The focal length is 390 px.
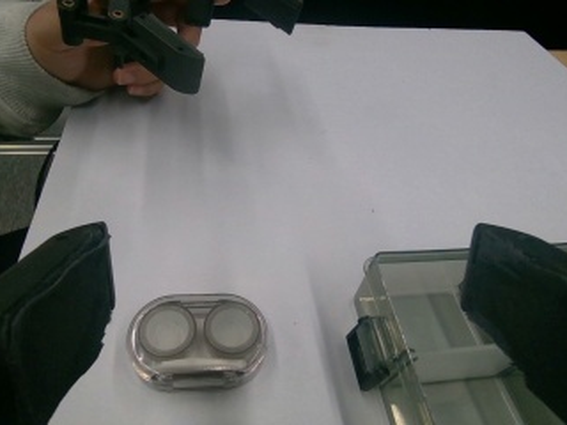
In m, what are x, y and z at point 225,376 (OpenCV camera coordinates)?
(-0.026, 0.073, 0.169)

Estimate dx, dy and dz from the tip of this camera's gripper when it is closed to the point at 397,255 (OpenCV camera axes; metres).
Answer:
(0.054, 0.014, 0.076)

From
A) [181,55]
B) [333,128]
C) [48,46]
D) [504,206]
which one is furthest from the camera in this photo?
[333,128]

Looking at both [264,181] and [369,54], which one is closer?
[264,181]

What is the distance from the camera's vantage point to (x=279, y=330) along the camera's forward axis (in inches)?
7.89

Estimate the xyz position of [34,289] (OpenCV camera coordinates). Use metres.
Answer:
(-0.041, 0.013, 0.060)

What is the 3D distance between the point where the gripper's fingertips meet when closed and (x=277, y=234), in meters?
0.13

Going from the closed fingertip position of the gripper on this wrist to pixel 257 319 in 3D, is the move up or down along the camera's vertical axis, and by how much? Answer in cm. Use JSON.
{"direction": "down", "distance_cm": 4.5}

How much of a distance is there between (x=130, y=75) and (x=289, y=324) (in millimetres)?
205

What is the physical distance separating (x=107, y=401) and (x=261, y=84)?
276mm

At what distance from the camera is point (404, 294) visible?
22.1cm

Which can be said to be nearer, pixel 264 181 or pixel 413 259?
pixel 413 259

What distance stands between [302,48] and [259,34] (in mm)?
50

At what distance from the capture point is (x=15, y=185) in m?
1.11

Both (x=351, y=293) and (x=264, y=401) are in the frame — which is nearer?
(x=264, y=401)

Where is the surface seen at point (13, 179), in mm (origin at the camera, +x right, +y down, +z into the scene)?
(-835, -102, 1121)

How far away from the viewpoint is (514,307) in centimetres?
7.4

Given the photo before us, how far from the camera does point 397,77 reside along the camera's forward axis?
1.256ft

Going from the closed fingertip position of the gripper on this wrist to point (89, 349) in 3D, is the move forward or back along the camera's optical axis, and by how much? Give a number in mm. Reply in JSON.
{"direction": "back", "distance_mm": 36}

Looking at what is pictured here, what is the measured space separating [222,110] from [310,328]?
193mm

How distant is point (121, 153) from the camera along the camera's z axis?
0.27 meters

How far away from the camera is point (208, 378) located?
16.8cm

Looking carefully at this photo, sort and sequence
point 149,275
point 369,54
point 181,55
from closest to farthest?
point 181,55
point 149,275
point 369,54

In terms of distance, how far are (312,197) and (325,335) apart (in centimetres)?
9.7

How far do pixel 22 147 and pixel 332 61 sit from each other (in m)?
1.23

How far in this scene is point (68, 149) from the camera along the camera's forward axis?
264 millimetres

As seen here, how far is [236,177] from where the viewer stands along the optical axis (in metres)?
0.27
